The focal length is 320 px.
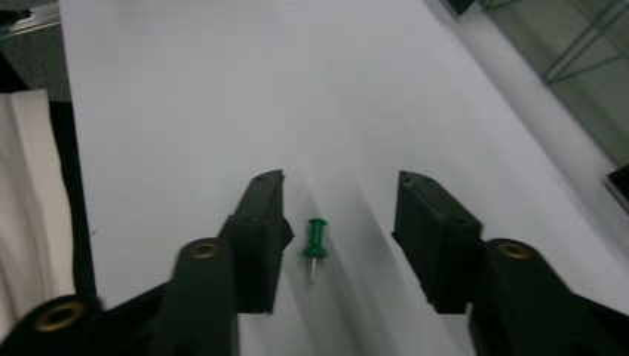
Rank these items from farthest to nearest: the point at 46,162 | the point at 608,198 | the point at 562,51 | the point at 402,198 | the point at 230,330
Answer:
the point at 46,162 > the point at 562,51 > the point at 608,198 > the point at 402,198 > the point at 230,330

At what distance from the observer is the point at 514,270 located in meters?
0.06

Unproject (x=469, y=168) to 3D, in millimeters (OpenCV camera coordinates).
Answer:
(63, -4, 129)

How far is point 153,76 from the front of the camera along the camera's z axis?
15.1 cm

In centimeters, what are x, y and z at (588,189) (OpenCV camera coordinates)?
(10.7, 0.4, 12.4)

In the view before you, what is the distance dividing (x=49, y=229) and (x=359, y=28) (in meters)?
0.20

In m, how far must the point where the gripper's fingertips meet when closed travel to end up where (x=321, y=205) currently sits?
0.01

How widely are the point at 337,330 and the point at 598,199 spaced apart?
111 millimetres

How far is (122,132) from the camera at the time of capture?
0.460 feet

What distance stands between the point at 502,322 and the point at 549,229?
0.273 feet

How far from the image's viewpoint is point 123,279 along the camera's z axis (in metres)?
0.12

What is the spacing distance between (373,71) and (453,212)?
0.09 meters

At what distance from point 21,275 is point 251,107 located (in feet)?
0.46

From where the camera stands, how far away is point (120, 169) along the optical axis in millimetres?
134

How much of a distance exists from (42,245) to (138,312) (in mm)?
156

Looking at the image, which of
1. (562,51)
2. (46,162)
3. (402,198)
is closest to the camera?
(402,198)

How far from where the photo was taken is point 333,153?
0.13 metres

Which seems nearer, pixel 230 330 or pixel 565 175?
pixel 230 330

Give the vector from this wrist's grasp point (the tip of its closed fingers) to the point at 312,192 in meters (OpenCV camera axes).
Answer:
(-0.009, -0.003, 0.015)

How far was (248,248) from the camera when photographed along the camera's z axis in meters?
0.07

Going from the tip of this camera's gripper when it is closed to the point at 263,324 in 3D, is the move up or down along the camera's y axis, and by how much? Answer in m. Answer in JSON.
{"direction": "down", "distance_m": 0.042}

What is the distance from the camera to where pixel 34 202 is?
0.18 m

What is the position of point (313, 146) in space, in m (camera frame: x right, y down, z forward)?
(0.000, -0.014, 0.135)

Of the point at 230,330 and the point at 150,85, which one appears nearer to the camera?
the point at 230,330

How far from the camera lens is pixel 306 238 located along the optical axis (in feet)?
0.40

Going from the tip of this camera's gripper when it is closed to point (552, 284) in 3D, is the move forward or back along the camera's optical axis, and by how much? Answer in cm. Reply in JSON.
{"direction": "back", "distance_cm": 5.6}

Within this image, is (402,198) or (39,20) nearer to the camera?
(402,198)
